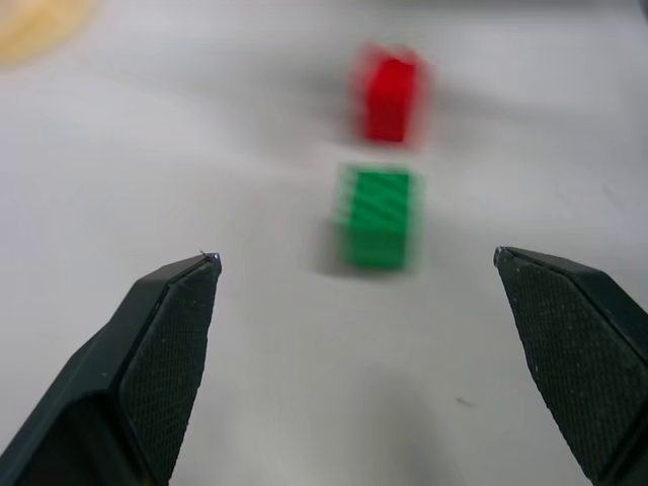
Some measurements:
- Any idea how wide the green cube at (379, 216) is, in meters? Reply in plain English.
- The green cube at (379, 216) is roughly 0.027 meters across.
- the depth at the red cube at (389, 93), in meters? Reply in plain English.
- The camera is separated from the red cube at (389, 93) by 0.193 meters.
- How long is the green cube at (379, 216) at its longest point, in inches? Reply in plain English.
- Tip to tip, the green cube at (379, 216) measures about 1.7 inches.
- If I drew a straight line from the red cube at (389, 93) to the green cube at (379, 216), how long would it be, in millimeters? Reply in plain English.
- The red cube at (389, 93) and the green cube at (379, 216) sit about 71 millimeters from each other.
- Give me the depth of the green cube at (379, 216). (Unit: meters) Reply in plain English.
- The distance between the lens and the green cube at (379, 216) is 0.160 meters.
